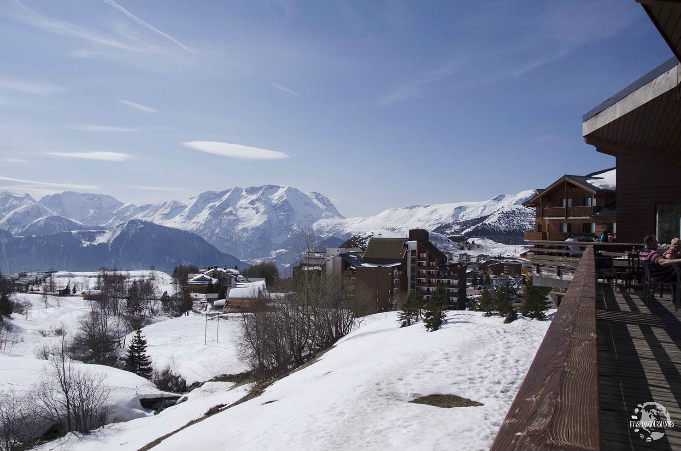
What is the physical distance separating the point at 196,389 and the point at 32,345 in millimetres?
39700

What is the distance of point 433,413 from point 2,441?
83.1ft

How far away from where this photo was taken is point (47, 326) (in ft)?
217

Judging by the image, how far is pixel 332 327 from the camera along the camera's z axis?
93.9ft

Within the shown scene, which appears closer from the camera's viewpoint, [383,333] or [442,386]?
[442,386]

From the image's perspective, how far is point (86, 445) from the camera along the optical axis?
66.1 ft

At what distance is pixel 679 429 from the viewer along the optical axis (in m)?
3.60

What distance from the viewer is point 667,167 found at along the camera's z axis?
1328cm

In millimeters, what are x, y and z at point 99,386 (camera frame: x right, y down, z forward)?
(-17784, 11912, 29156)

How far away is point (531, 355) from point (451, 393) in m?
3.76

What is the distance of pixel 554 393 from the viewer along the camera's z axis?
1.73 m

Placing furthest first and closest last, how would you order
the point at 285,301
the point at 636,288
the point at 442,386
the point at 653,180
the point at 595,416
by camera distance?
the point at 285,301
the point at 653,180
the point at 636,288
the point at 442,386
the point at 595,416

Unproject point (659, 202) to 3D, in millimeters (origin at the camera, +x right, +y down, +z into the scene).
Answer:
(10879, -802, 13477)

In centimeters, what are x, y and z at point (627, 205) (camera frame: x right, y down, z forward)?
(1032, -73, 1420)

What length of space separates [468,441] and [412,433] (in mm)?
974

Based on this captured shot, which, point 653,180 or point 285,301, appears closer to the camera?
point 653,180

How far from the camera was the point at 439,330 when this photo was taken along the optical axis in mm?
17062

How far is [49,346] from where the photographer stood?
52.6m

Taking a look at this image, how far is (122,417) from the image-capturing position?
88.6ft

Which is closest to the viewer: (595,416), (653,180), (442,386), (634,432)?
(595,416)

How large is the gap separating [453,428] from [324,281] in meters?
22.0

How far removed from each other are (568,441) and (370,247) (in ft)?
209
